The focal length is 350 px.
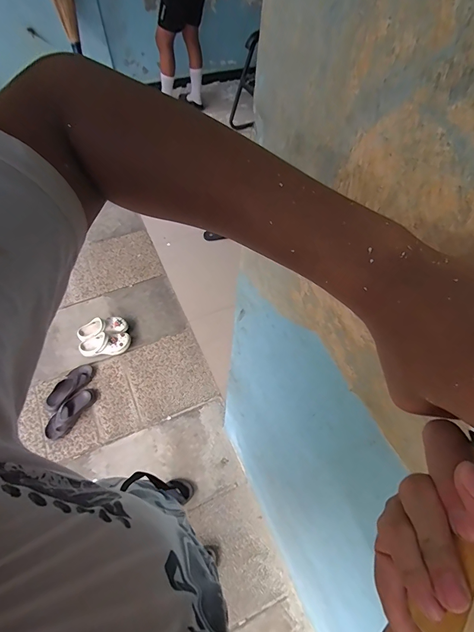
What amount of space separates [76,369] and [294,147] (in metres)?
1.671

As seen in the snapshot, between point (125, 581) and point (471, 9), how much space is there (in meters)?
0.363

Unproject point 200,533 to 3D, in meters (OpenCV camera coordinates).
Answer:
(-0.151, 0.900, 1.431)

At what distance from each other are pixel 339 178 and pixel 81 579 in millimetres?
339

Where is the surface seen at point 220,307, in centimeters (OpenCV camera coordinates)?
(-10.0, -5.3, 209.2)

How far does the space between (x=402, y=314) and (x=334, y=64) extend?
20.7cm

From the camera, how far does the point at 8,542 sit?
0.169 meters

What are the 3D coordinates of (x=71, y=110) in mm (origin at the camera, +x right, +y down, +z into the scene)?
(-107, -132, 222)

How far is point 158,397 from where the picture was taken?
5.621ft

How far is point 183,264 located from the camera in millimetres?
2255

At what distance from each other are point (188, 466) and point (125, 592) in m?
1.476

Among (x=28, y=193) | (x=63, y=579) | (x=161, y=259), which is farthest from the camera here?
(x=161, y=259)

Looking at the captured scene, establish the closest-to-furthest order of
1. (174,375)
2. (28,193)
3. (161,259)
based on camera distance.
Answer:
(28,193) → (174,375) → (161,259)

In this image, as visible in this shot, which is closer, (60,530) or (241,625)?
(60,530)

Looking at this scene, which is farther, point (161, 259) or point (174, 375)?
point (161, 259)

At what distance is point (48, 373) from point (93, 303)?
1.456 ft

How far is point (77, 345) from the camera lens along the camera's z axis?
1.842m

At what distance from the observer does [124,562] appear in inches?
8.35

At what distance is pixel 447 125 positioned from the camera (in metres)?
0.207

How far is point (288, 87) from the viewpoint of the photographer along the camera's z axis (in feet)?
1.074

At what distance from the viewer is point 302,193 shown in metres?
0.214

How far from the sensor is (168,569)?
0.250m

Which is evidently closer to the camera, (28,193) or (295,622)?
(28,193)
